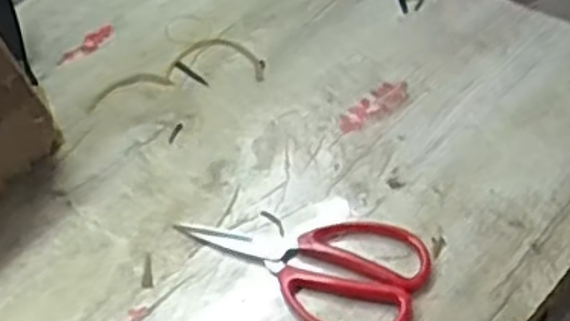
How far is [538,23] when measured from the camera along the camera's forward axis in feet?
2.622

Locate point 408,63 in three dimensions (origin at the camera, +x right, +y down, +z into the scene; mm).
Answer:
(110, -87, 781)

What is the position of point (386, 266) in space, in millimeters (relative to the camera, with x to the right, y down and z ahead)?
(72, 75, 612)

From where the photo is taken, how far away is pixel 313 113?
0.749 m

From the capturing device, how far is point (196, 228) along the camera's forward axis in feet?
2.203

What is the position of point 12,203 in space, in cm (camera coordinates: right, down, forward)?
(-21.7, 3.4, 71.0)

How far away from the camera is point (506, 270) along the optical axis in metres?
0.607

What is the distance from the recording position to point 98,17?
2.904 ft

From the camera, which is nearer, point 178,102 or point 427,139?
point 427,139

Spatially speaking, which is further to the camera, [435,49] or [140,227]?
[435,49]

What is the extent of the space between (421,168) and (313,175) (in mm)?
86

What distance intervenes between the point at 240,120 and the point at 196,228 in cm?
12.2

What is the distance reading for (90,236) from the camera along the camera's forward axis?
68.0cm

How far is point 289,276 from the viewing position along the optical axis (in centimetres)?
62.1

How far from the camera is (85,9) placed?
35.25 inches

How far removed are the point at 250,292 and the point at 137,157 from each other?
18.5 cm

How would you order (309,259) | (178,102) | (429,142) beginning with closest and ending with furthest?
(309,259), (429,142), (178,102)

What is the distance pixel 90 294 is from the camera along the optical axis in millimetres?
639

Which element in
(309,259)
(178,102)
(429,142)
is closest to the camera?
(309,259)

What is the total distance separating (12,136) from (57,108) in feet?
0.396

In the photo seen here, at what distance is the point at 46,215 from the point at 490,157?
356 mm

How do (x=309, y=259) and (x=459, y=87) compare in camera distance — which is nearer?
(x=309, y=259)

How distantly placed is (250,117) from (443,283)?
0.785 ft
